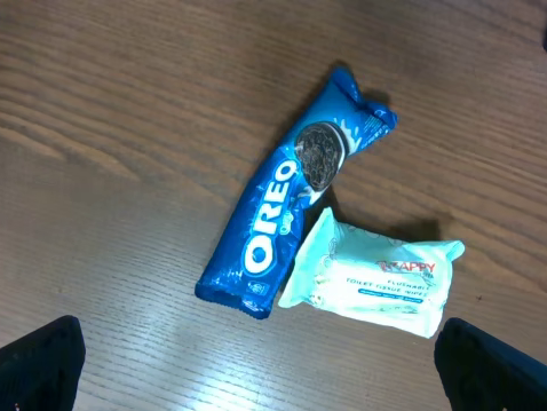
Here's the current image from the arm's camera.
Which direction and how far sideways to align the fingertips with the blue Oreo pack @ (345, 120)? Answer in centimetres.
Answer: right: 6.1 centimetres
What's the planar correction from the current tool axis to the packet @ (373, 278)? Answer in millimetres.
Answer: right: 81 millimetres, then down: 88 millimetres
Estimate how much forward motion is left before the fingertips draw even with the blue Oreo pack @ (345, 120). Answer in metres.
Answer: 0.191 metres
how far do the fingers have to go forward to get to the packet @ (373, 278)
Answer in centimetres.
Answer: 14.2 centimetres
